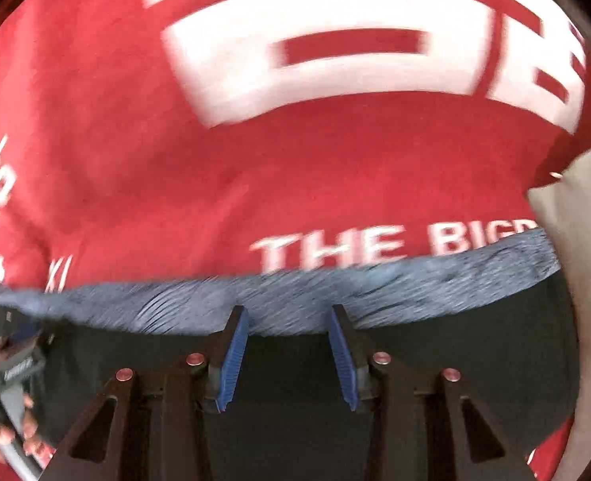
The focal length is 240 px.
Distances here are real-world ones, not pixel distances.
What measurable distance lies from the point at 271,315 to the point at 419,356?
0.086m

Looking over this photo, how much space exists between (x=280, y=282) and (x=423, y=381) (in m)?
0.094

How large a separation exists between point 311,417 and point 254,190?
14.0 centimetres

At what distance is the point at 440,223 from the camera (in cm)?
13.7

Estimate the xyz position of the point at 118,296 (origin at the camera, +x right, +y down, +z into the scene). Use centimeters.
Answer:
(-13.7, 4.2, 14.8)

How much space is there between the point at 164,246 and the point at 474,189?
23.1 cm

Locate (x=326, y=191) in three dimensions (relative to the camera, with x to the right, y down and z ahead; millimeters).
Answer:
(19, -30, 147)

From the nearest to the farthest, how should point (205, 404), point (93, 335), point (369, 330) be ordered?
1. point (205, 404)
2. point (369, 330)
3. point (93, 335)

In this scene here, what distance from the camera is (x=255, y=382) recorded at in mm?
119

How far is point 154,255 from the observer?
16.7 cm

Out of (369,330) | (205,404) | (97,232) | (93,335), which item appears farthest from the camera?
(97,232)

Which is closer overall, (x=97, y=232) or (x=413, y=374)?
(x=413, y=374)

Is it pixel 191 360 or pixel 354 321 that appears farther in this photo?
pixel 354 321

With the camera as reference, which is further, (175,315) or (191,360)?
(175,315)

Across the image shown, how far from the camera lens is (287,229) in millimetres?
152

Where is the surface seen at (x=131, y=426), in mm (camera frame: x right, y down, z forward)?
(-47, 53, 42)

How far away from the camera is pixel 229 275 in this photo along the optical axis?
150 millimetres

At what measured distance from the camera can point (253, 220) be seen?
158 millimetres

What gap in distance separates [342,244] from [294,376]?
82 mm

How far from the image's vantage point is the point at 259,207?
0.156 m

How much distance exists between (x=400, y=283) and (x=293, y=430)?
101mm

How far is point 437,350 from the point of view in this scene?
10.7 centimetres

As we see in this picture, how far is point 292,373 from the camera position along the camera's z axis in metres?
0.119
